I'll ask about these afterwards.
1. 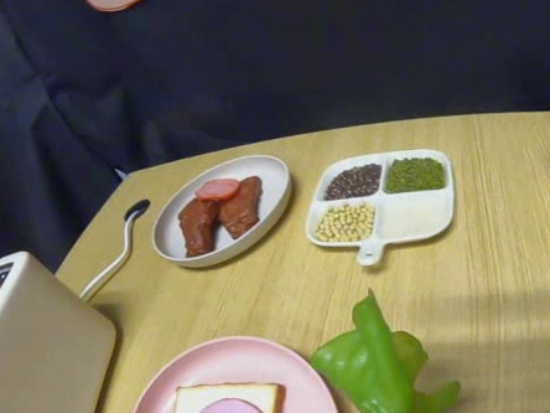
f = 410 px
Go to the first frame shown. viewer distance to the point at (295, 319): 37 cm
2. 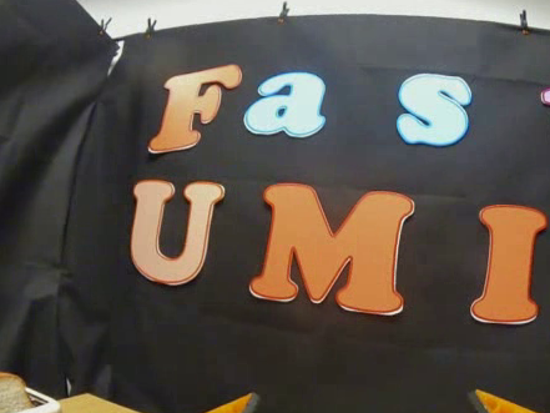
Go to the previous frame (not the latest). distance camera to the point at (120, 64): 89 cm
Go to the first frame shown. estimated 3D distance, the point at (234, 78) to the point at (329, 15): 26 cm
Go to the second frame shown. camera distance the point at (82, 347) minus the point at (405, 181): 23 cm
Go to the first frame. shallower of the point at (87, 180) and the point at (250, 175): the point at (250, 175)
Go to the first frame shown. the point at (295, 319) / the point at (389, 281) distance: 10 cm
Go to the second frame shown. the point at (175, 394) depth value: 102 cm
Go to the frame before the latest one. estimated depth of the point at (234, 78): 79 cm
